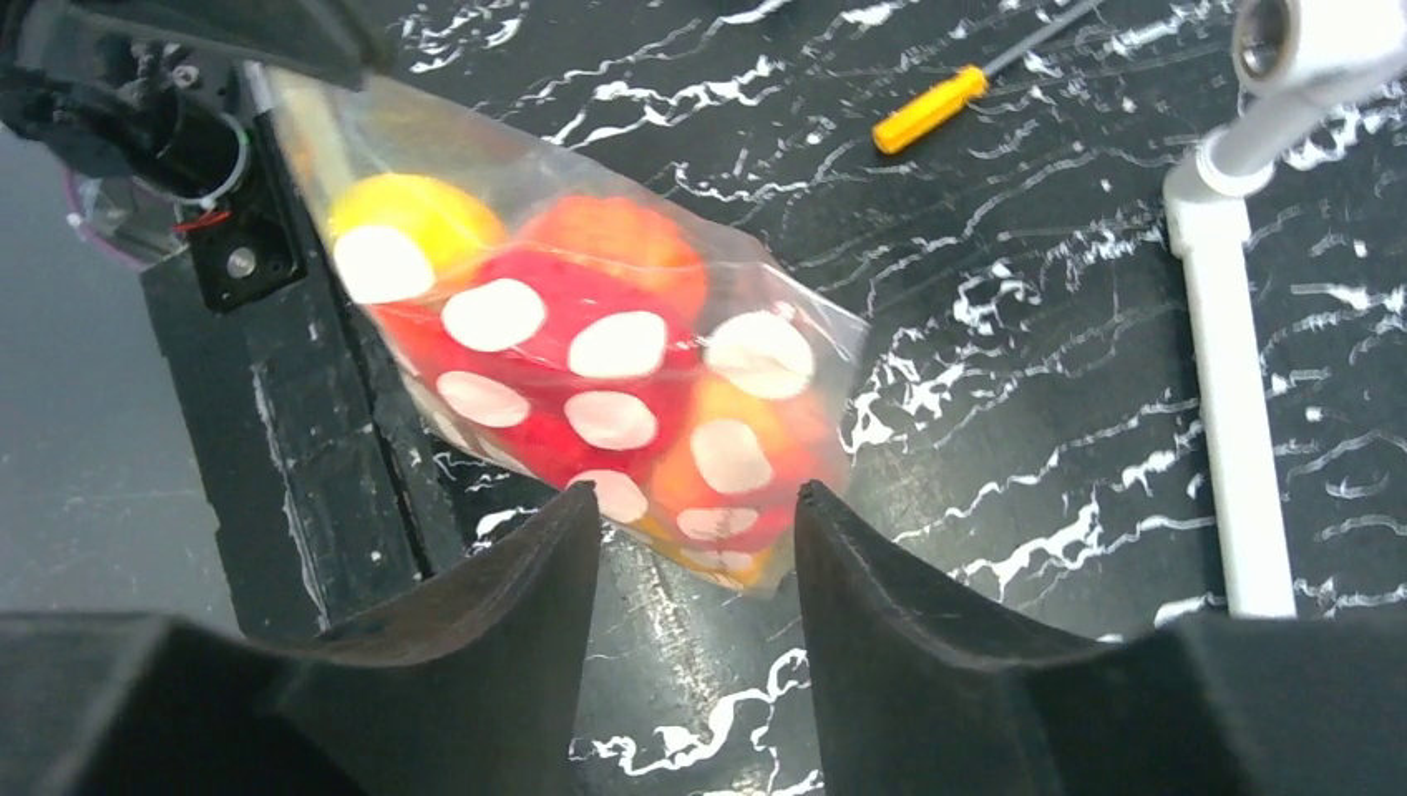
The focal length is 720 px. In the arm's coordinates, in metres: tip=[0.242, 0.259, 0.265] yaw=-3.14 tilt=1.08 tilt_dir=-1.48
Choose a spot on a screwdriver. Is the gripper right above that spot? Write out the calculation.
Screwdriver: at (934, 106)
Where the gripper would land: (770, 528)
Gap right in the picture: about 0.097 m
Gap up in the picture: about 0.228 m
Picture right, in the arm's axes = (cos(yaw), sin(yaw)) = (cos(-3.14), sin(-3.14)) = (-1.000, -0.002)
Picture up, in the arm's axes = (-sin(yaw), cos(yaw)) = (0.002, -1.000)
Move = gap right * picture right + gap up * picture up = 0.097 * (-1.000, -0.002) + 0.228 * (0.002, -1.000) = (-0.097, -0.228) m
Goal = tip + move = (0.242, 0.259) + (-0.097, -0.228) = (0.145, 0.031) m
Length of the move = sqrt((-0.097)^2 + (-0.228)^2) = 0.248 m
Lined up (within 0.02 m)? 0.248 >= 0.02, so no
